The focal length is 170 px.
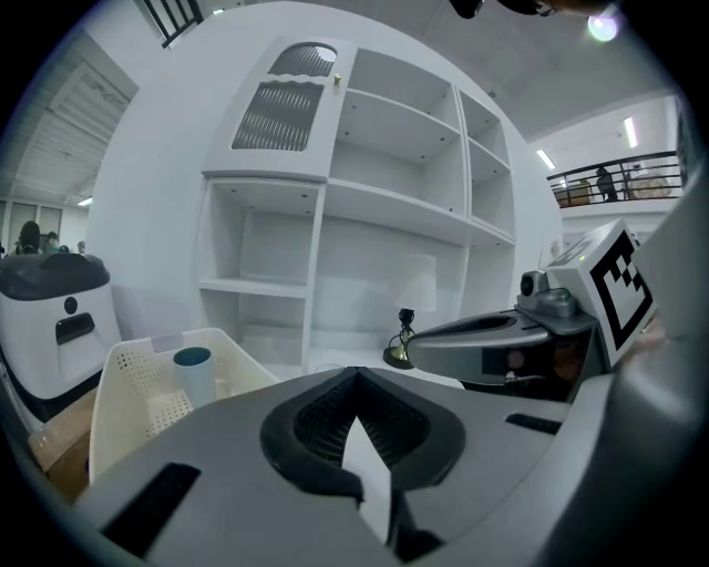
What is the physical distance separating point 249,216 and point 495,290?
38.23 inches

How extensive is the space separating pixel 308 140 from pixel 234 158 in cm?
17.1

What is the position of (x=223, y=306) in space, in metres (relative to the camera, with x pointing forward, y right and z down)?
(0.412, -0.383, 0.060)

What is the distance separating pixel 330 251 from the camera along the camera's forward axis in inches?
23.58

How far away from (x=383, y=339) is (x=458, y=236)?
19.96 inches

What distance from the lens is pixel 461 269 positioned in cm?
72.5

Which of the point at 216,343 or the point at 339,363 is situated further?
the point at 339,363

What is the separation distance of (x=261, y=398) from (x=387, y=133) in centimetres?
73.2

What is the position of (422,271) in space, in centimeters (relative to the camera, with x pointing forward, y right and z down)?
(48.5, 20.5, -4.2)

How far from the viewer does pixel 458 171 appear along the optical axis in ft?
1.389

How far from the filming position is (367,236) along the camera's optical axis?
618 mm

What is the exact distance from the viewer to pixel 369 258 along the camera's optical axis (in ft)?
2.069

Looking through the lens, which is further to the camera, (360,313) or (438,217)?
(360,313)

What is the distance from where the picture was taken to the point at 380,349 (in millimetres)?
653

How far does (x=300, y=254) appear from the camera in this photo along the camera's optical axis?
0.561 meters

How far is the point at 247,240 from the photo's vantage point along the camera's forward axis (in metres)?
0.511

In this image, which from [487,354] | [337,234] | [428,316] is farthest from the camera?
[428,316]
